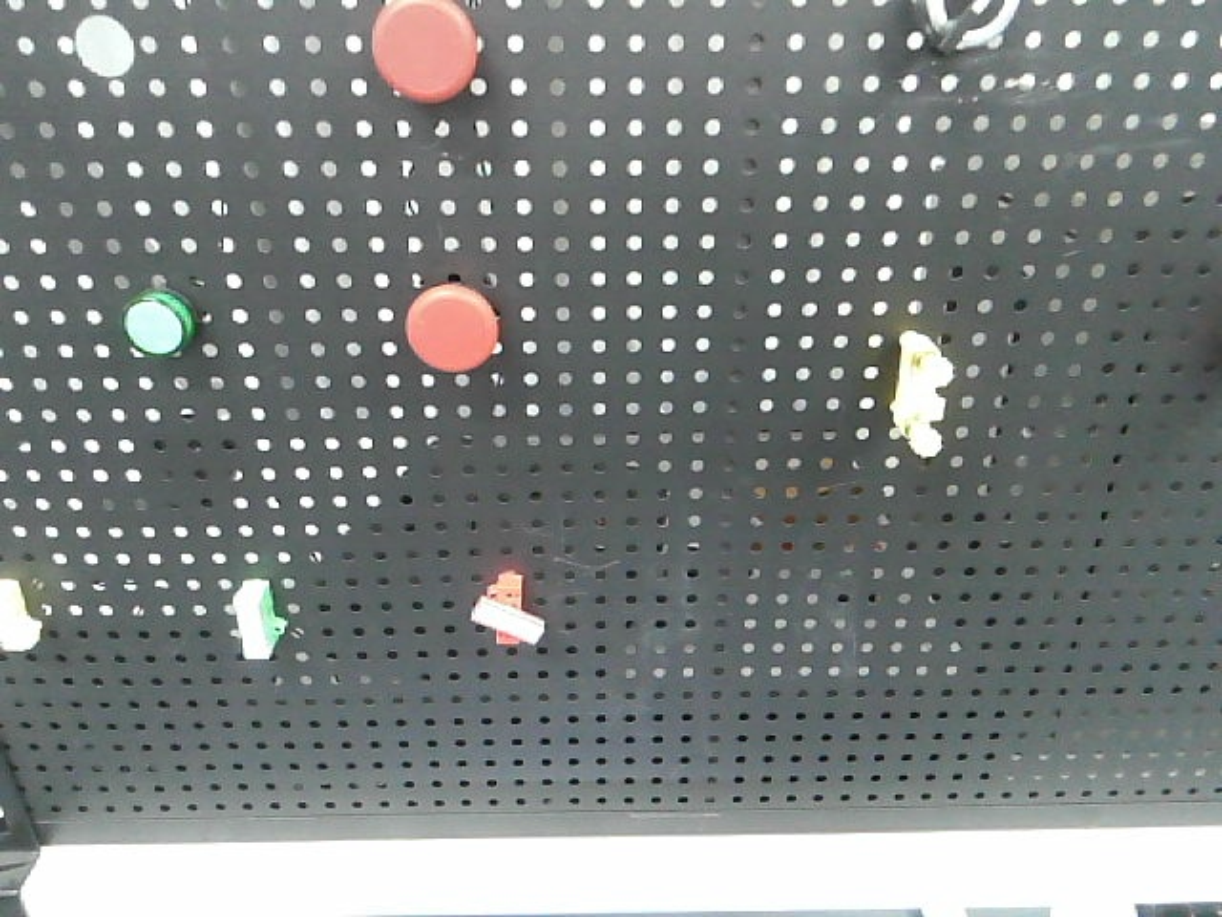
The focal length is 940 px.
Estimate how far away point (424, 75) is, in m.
0.353
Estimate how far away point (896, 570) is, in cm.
48.3
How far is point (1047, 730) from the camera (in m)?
0.534
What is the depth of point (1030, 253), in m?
0.416
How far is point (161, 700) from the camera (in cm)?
51.4
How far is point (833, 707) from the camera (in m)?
0.524
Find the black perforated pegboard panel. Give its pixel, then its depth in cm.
(447, 417), 44.0 cm
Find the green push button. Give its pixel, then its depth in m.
(157, 323), 0.406 m
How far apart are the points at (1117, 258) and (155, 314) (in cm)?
42.2
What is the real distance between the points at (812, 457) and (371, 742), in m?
0.293
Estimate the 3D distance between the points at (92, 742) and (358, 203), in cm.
34.9
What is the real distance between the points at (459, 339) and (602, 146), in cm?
10.0
